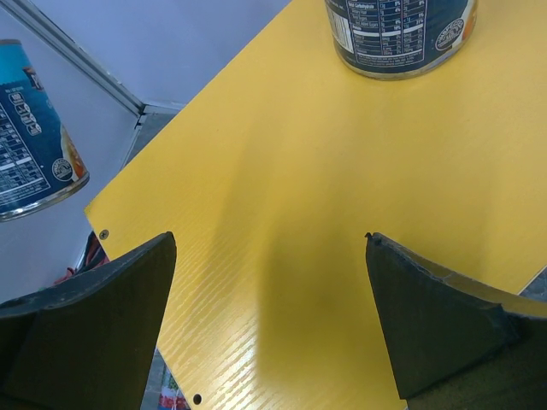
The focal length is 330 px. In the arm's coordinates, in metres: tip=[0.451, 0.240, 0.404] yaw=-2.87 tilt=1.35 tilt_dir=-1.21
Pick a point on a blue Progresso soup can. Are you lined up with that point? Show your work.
Blue Progresso soup can: pixel (386, 38)
Spot straight below the gripper: (295, 265)
Gap right in the image ≈ 0.066 m
Gap up in the image ≈ 0.105 m
Image right, in the arm's axes = (cos(yaw), sin(yaw)) = (cos(-2.87), sin(-2.87)) = (-0.963, -0.268)
Image up, in the arm's axes = (-sin(yaw), cos(yaw)) = (0.268, -0.963)
Move = gap right × image right + gap up × image up = 0.066 × (-0.963, -0.268) + 0.105 × (0.268, -0.963) = (-0.035, -0.119) m
New position = tip + move = (0.451, 0.240) + (-0.035, -0.119) = (0.416, 0.121) m
Distance to move = √((-0.035)² + (-0.119)²) = 0.124 m
Lined up (within 0.02 m)? 0.124 ≥ 0.02, so no
